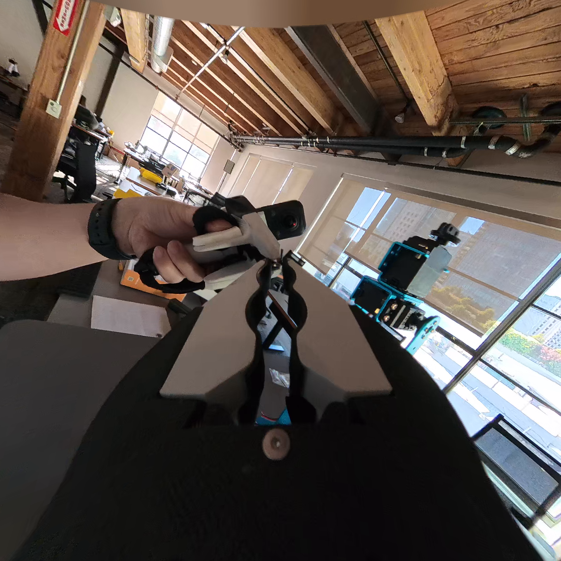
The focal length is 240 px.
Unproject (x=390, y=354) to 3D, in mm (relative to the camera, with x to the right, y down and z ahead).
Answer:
(35, 24, 75)

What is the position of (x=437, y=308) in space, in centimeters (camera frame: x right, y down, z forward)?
(214.9, 39.0, 322.0)

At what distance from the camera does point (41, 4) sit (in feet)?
15.133

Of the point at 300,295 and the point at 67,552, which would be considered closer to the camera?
the point at 67,552

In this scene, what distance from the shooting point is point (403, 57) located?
7.127 ft

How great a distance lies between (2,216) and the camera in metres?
0.228

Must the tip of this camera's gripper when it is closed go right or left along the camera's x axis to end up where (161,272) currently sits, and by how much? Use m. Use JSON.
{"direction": "left", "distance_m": 0.110}

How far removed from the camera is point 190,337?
81 millimetres

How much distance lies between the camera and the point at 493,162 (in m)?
2.961

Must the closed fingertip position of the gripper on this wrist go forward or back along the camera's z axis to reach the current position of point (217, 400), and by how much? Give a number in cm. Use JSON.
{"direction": "back", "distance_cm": 8.9}

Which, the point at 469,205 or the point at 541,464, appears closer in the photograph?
the point at 541,464

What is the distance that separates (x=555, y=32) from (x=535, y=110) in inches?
30.54

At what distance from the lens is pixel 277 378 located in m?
0.510

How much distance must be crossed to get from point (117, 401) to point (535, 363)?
370.2 cm

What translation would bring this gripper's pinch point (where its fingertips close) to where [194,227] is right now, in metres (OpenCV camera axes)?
(-0.080, -0.037, 0.070)

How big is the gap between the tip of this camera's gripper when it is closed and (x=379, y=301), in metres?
0.086

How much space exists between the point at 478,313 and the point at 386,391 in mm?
3735

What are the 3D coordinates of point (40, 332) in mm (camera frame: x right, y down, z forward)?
(-325, 70, 319)

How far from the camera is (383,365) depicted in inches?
2.80

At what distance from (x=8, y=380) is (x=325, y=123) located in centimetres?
509.7

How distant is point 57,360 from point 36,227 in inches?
6.74

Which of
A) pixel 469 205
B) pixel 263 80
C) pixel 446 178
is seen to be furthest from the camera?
pixel 263 80

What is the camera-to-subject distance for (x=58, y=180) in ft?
10.597

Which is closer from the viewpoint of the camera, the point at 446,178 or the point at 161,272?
the point at 161,272

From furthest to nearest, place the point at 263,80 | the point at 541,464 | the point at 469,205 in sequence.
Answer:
the point at 263,80 > the point at 469,205 > the point at 541,464

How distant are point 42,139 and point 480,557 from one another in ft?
11.600

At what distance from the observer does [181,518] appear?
0.134 ft
